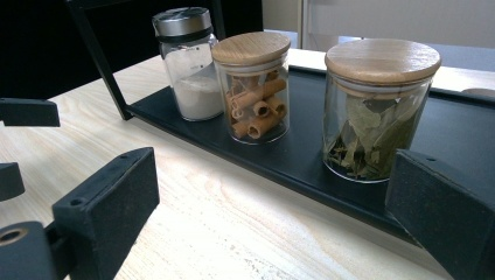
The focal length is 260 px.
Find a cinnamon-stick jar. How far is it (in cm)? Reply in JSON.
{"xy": [251, 88], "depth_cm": 20.4}
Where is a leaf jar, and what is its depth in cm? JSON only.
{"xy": [373, 110], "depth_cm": 15.3}
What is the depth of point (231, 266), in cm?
16.2
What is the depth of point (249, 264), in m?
0.162
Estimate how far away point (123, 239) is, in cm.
7.2
